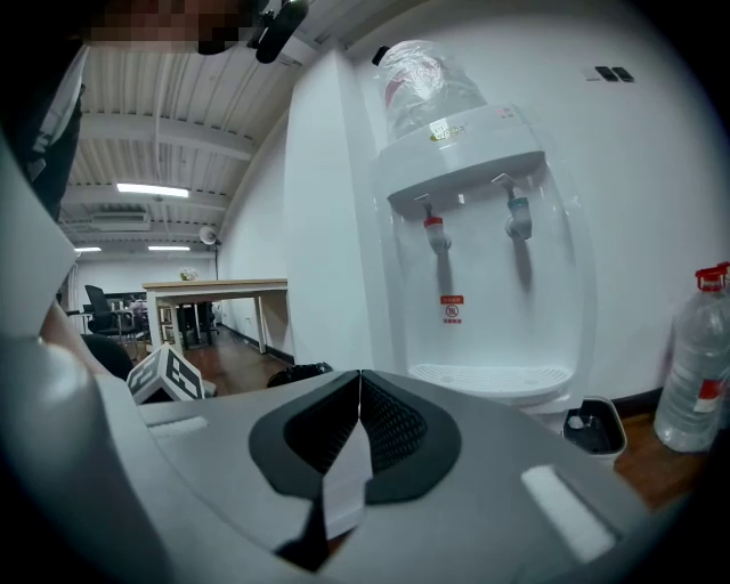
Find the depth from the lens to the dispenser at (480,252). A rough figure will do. Around 21 cm
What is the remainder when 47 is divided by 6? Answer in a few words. The remainder is 5
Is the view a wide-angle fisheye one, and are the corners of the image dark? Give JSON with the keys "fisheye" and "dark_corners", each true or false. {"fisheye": true, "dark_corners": true}
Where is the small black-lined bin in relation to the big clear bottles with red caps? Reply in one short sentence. The bin is on the floor to the left of the bottles.
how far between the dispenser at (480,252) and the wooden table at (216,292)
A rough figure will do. Around 119 cm
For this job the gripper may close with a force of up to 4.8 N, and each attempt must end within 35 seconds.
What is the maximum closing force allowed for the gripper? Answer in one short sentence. The gripper may close with a force of up to 4.8 N.
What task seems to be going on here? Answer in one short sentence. A gripper is being held or moved in front of a water dispenser, perhaps to use it.
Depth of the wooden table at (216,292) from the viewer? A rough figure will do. Around 81 cm
